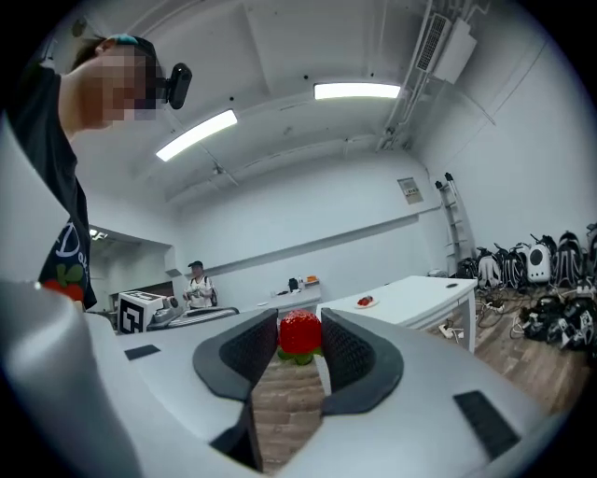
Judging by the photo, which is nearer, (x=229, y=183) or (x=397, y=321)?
(x=397, y=321)

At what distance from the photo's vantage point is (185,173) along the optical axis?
220.2 cm

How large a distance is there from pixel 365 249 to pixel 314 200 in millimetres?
1244

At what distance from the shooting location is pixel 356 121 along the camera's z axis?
2094 mm

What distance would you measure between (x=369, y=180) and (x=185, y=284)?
14.141ft

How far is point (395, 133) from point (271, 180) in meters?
2.726

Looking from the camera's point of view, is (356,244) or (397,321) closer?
(397,321)

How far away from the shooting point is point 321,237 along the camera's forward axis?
2.349m

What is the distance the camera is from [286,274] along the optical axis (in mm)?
2375

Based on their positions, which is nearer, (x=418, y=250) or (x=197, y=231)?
(x=418, y=250)

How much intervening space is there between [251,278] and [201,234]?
1470mm

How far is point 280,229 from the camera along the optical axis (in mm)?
2459

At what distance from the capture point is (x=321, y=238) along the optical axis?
2.348 metres

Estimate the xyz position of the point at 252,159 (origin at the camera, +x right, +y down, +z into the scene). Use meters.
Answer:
(-0.849, -1.445, 2.320)

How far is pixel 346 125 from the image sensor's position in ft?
7.101

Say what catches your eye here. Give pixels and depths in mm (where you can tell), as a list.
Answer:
- person (198,286): 1840 mm
- red strawberry (301,335)

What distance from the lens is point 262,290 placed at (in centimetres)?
236.9

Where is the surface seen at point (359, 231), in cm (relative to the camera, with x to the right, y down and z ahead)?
(106.9, -12.2, 235.9)
